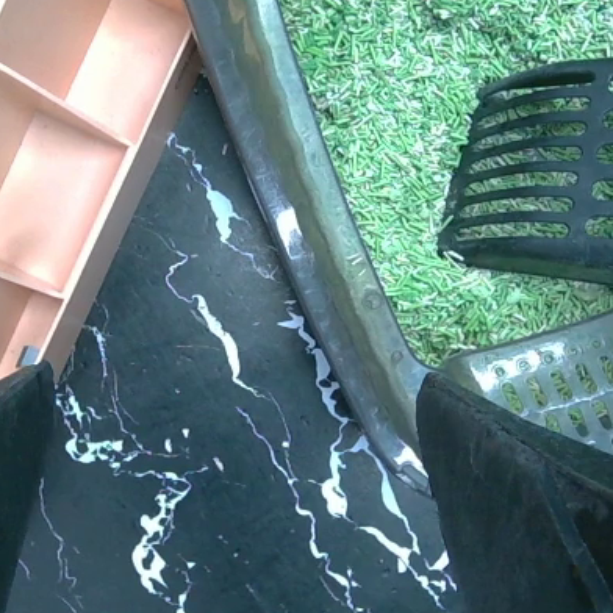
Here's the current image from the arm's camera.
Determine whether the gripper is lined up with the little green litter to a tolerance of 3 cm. No.
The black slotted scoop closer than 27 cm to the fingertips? Yes.
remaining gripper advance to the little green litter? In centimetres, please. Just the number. 22.0
